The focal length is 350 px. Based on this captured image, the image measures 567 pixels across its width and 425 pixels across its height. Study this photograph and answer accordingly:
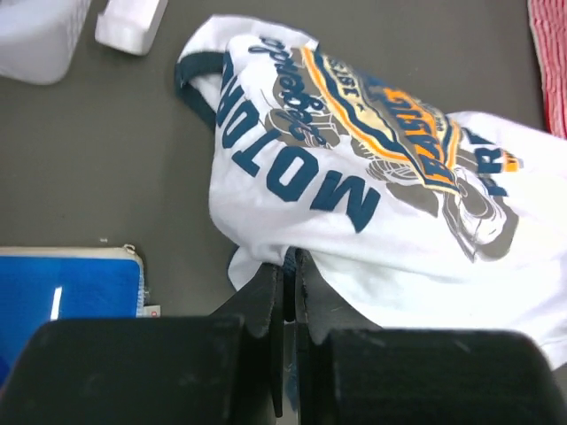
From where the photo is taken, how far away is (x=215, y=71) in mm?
238

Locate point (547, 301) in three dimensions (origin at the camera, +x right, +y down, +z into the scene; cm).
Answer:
(17.4, 5.9, 22.9)

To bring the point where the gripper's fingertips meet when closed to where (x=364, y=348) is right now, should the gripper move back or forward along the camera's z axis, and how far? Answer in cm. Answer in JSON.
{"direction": "back", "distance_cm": 11.7}

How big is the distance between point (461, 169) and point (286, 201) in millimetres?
136

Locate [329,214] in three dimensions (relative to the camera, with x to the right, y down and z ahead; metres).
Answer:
(0.019, 0.001, 0.158)

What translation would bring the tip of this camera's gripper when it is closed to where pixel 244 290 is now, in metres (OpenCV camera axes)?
(-0.013, 0.003, -0.052)

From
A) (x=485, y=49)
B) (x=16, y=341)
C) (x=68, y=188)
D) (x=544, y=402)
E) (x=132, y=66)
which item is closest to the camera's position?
(x=544, y=402)

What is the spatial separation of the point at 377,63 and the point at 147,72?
0.19 metres

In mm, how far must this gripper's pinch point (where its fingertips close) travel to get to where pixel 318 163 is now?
51

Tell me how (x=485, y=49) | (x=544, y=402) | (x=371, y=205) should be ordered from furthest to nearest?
(x=485, y=49) > (x=371, y=205) > (x=544, y=402)

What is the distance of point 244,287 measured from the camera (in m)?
0.10

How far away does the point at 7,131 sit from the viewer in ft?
0.70

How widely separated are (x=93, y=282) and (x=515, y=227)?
269 mm

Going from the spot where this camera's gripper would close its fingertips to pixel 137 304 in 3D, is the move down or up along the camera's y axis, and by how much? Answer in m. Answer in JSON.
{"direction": "down", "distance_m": 0.037}

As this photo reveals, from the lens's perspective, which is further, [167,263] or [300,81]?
[167,263]

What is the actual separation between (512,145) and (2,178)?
35.7 cm

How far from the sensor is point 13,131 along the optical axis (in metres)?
0.21

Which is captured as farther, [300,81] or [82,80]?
[82,80]

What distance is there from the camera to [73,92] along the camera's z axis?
0.23m

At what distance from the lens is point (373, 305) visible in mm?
175

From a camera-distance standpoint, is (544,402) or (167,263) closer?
(544,402)

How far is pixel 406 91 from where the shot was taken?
0.31m

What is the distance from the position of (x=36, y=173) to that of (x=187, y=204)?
0.09 meters

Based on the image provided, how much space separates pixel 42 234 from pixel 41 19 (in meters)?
0.13

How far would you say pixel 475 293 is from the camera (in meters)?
0.20

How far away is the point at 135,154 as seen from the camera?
23.4cm

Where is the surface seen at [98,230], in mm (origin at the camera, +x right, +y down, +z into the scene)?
(-120, 11, 218)
